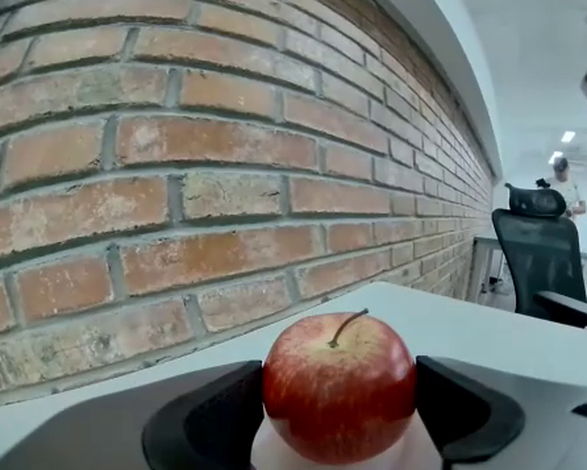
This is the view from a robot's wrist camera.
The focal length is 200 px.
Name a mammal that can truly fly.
A bat is a mammal that can truly fly.
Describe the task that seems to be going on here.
A gripper seems to be grasping an apple at a table.
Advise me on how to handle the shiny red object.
Hold it gently to avoid bruising.
Out of the spot at 266,177 and the apple seen at 338,385, which is closer in?
Going with the apple seen at 338,385.
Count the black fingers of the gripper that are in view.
There are two black gripper fingers in view.
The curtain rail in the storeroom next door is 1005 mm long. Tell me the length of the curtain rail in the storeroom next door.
1005 mm
